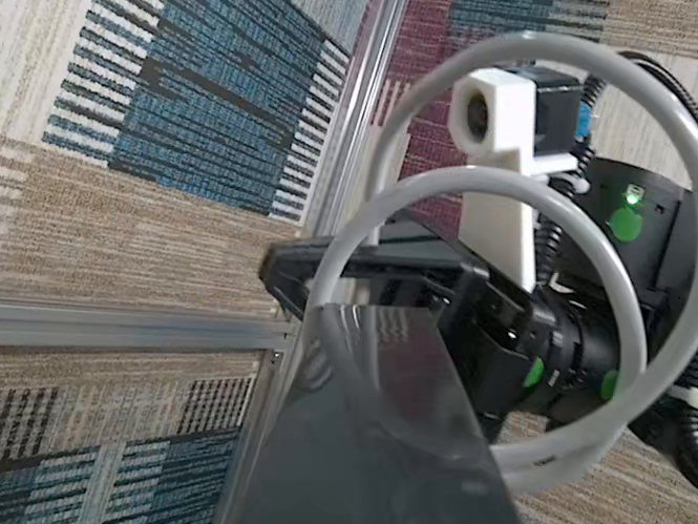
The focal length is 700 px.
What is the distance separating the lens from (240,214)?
796 mm

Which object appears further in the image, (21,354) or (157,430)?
(157,430)

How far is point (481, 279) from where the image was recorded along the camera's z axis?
0.928 feet

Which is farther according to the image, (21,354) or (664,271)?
(21,354)

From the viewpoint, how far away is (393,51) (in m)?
0.894

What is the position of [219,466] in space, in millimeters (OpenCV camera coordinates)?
(-163, 241, 920)

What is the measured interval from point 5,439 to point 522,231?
517 mm

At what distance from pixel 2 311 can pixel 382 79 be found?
53.2 cm

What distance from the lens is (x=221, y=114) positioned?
71.6cm

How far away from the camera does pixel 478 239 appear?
0.299 metres

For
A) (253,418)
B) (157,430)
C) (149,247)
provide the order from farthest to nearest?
(253,418), (157,430), (149,247)

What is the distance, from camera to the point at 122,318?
2.186 feet

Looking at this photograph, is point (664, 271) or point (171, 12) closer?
point (664, 271)

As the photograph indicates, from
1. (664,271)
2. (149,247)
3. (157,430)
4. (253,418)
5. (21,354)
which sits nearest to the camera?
(664,271)

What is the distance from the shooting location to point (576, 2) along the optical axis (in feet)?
2.610

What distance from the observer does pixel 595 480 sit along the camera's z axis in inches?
29.23

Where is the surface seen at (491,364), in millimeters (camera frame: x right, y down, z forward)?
(57, 38, 284)

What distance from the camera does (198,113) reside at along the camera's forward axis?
689mm

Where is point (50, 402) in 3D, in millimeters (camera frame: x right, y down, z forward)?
(-266, 116, 653)

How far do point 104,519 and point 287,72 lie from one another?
483 mm

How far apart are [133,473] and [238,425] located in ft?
0.574

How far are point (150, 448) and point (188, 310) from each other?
0.152 metres

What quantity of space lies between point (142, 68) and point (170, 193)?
122mm
